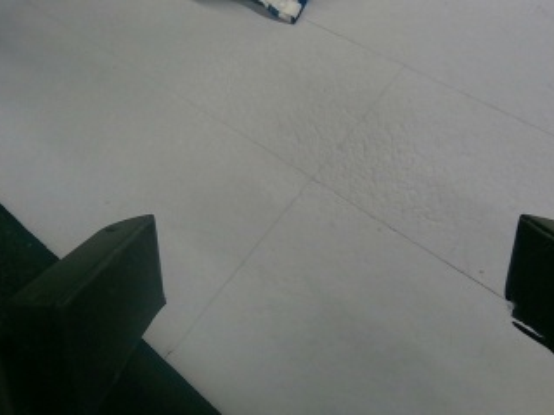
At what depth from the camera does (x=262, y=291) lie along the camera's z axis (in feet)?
0.583

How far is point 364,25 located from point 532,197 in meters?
0.145

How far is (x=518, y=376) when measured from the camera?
0.148 m

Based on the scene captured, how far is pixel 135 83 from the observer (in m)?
0.239

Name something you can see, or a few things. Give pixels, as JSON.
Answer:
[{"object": "cloth", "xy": [277, 7]}]

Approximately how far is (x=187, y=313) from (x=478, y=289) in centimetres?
13.4

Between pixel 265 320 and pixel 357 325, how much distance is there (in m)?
0.041

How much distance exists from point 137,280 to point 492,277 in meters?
0.154

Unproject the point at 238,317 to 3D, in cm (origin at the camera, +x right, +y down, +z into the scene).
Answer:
(-1.8, 5.1, 17.5)

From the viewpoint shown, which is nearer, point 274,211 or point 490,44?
point 274,211

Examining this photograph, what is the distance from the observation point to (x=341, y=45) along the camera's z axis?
23.3 centimetres

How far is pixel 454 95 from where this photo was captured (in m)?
0.208

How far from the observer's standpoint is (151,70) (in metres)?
0.242

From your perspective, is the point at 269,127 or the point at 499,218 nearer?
the point at 499,218

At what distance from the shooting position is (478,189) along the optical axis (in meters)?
0.184

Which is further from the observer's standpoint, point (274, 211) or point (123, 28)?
point (123, 28)

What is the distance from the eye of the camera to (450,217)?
18.0 centimetres

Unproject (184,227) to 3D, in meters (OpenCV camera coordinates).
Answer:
(-0.047, 0.010, 0.196)
